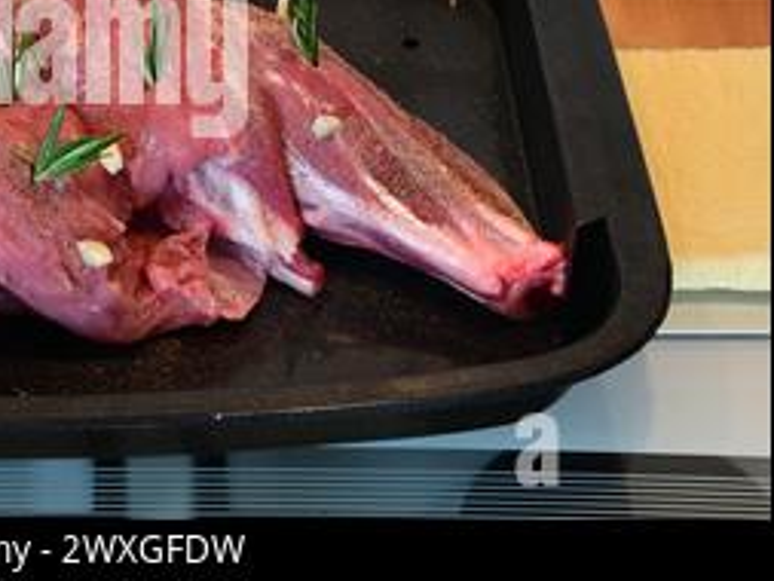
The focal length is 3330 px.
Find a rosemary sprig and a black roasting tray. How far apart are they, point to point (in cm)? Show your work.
Rosemary sprig: at (68, 151), depth ~ 109.3 cm
Black roasting tray: at (41, 383), depth ~ 110.5 cm
Gap in the image plane ~ 7.8 cm
Depth gap = 110.5 - 109.3 = 1.2 cm
Straight-line distance = sqrt(gap in the image plane**2 + depth gap**2) = sqrt(7.8**2 + 1.2**2) = 7.9 cm
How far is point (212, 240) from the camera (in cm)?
113.9
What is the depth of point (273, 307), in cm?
113.3
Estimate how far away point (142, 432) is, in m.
1.058
